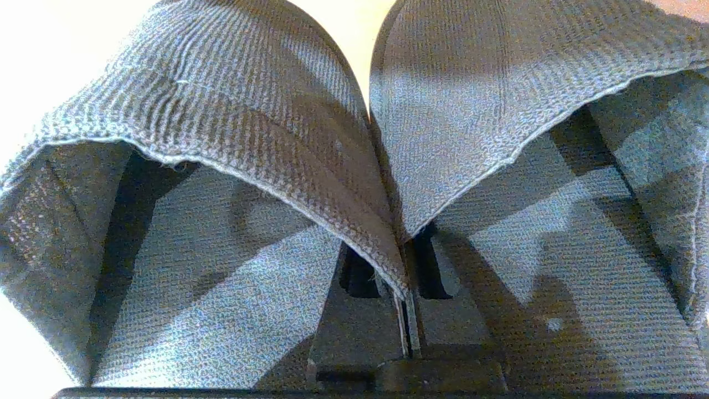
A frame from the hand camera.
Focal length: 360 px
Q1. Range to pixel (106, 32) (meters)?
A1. It's 0.30 meters away.

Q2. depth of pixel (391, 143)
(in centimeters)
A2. Somewhere near 13 centimeters.

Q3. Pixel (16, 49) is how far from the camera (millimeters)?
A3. About 321 millimeters from the camera.

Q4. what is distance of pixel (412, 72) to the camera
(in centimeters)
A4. About 13 centimeters from the camera.

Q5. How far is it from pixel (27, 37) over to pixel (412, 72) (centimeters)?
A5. I'd say 38 centimeters.

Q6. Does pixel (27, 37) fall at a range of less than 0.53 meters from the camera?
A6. yes

